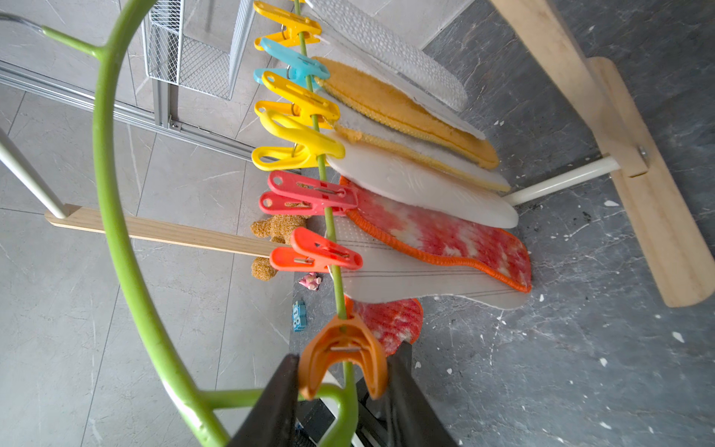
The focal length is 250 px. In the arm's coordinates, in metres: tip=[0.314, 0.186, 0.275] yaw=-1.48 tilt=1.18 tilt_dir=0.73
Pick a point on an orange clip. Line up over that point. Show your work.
Orange clip: at (346, 342)
Spot straight below the gripper: (345, 366)
Gap right in the image ≈ 0.001 m
Gap up in the image ≈ 0.008 m
Image right, in the arm's axes = (cos(yaw), sin(yaw)) = (cos(-1.48), sin(-1.48)) = (0.091, -0.996)
Image up, in the arm's axes = (-sin(yaw), cos(yaw)) = (0.996, 0.091)
Move = gap right · image right + gap up · image up = 0.001 · (0.091, -0.996) + 0.008 · (0.996, 0.091) = (0.008, 0.000) m
Target = tip + move = (0.314, 0.186) + (0.008, 0.000) = (0.322, 0.186) m
Length of the move = √(0.008² + 0.000²) = 0.008 m
Lined up to begin with (within 0.02 m)? 0.008 < 0.02, so yes
